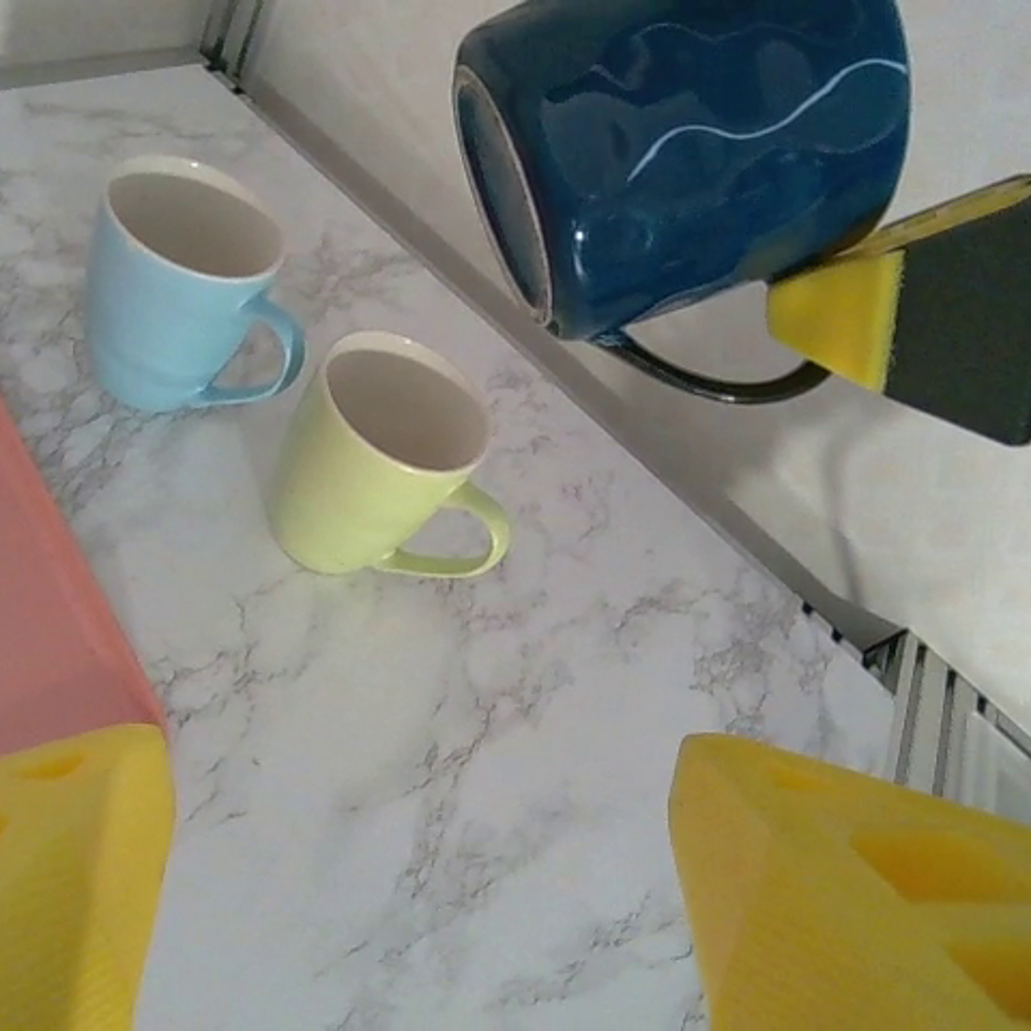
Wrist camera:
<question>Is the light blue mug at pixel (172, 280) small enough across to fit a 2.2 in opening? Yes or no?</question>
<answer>no</answer>
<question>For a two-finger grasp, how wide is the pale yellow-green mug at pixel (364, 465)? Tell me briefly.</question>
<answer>3.6 in or so.</answer>
